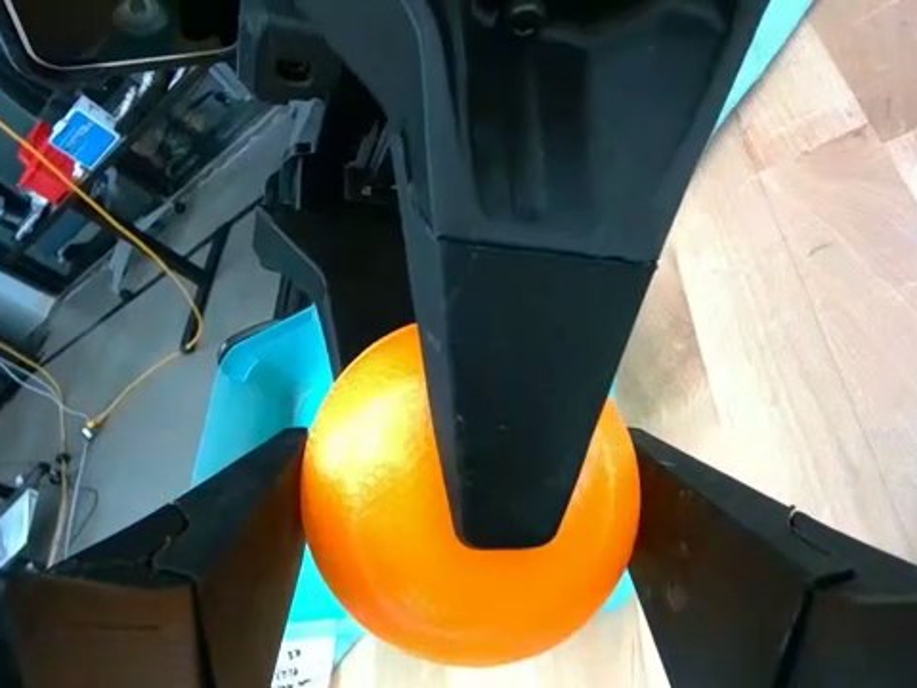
**Please estimate the fingertips' distance from the orange fruit located at (469, 604). [cm]**
It measures 3.1 centimetres.

